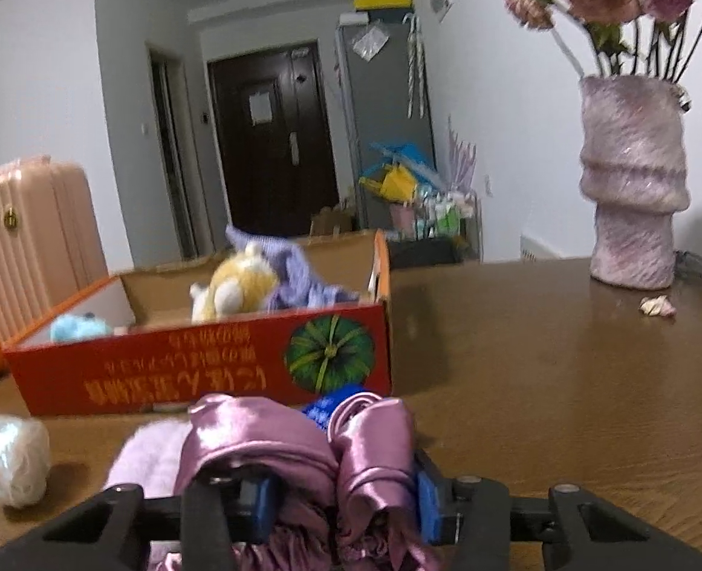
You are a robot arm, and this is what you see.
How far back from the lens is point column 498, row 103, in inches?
roughly 57.8 inches
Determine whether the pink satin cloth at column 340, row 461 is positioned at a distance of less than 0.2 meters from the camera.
yes
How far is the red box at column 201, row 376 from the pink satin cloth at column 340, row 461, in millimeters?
roughly 201 millimeters
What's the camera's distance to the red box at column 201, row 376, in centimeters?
roughly 29.2 centimeters
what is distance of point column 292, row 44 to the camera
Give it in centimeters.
roughly 419.9 centimeters
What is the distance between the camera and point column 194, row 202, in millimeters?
roughly 3812 millimeters
